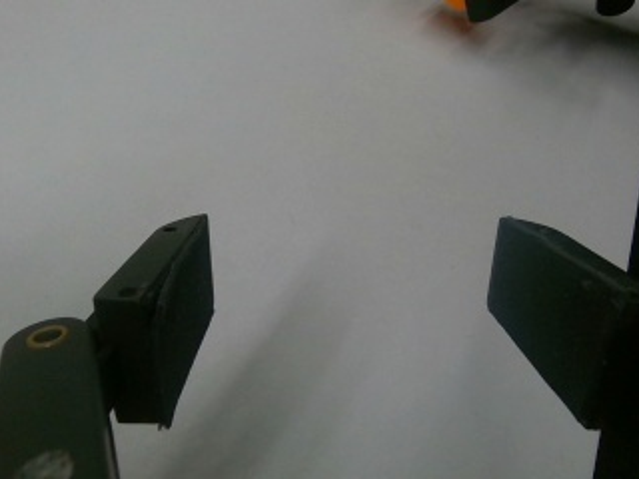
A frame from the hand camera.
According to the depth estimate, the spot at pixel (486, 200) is 20.6 cm from the camera.
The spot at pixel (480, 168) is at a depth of 21.8 cm.
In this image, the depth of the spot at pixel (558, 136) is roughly 24.6 cm.
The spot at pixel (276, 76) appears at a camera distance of 23.0 cm.
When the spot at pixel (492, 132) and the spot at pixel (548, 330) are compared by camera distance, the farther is the spot at pixel (492, 132).
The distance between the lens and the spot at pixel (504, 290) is 10.5 cm.
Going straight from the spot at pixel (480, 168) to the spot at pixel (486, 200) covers 2.1 cm.
